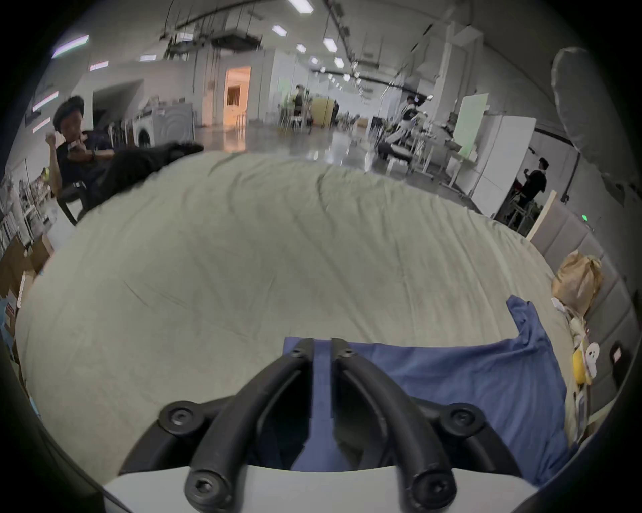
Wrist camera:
please estimate depth for the point at x=181, y=347
No need to be exact. Tell me briefly.
164 mm or so.
How far does the camera sit from the point at x=285, y=136? No need to be exact. Tell me briefly.
3936 mm.
Tell me how far into the scene the point at x=406, y=274 sits, measured from the camera. No need to be exact. Tell me briefly.
Estimated at 315 mm.
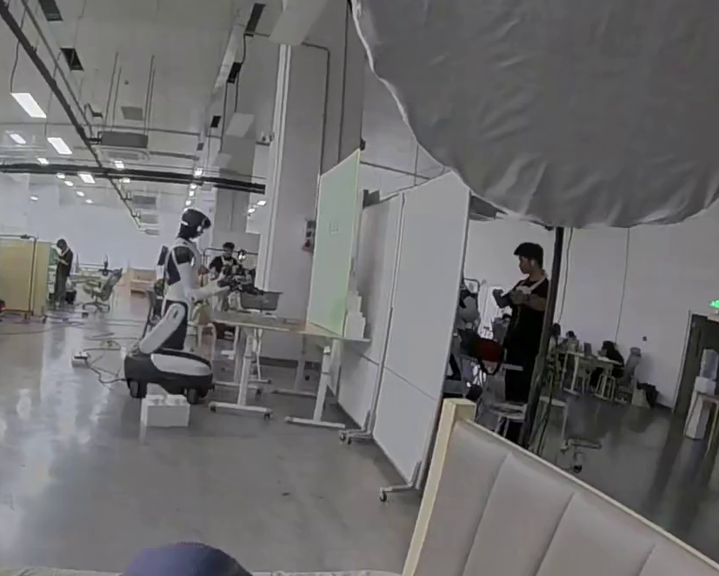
please estimate depth for the point at x=440, y=399
No need to be exact. Tell me briefly.
2604 mm or so.
How far does the camera sit from the point at x=116, y=185? No need to be exact. Tell me briefly.
6249 mm.
Tell me how far into the scene the point at x=464, y=177 sits, measured from the camera. No need to be exact. Tell me briefly.
Estimated at 1036 mm.
